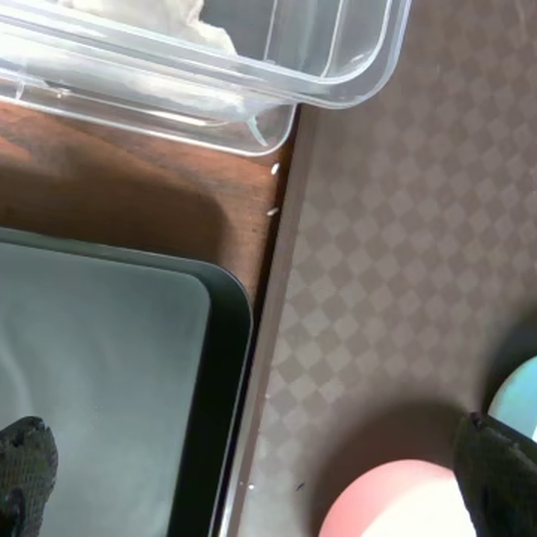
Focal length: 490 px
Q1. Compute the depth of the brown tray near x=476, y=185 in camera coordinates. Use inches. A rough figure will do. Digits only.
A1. 11

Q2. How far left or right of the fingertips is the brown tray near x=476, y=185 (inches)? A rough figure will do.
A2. right: 5

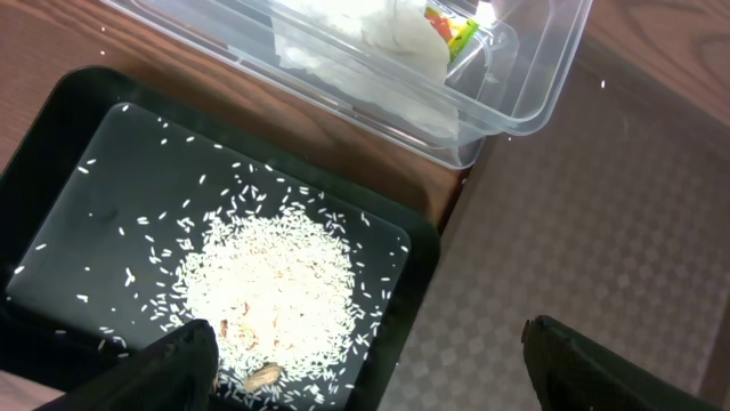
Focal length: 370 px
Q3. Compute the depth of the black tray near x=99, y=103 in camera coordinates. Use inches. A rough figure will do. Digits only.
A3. 10

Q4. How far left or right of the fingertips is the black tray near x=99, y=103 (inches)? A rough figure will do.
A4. left: 7

